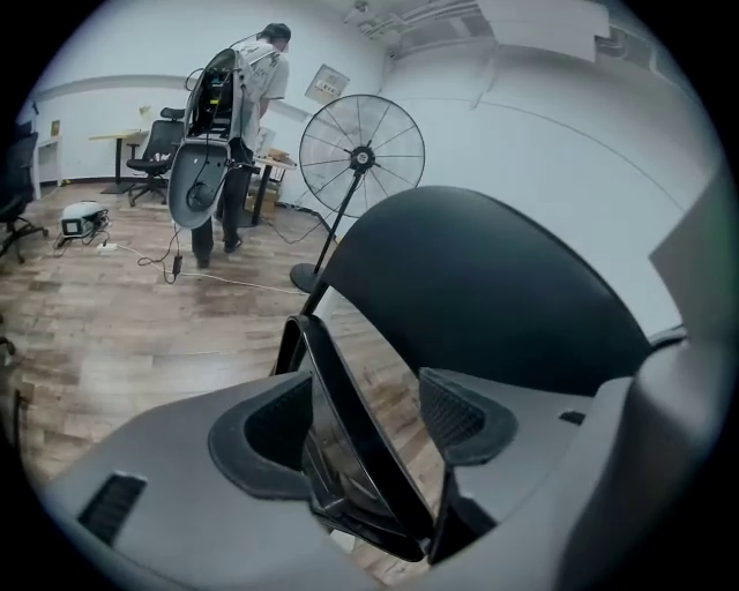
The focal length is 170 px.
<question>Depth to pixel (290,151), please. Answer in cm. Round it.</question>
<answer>212</answer>
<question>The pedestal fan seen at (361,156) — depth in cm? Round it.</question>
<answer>91</answer>
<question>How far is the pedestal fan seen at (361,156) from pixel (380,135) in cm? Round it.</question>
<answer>19</answer>
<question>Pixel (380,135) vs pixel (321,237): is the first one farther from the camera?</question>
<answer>no</answer>
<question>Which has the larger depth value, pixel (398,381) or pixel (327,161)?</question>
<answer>pixel (398,381)</answer>
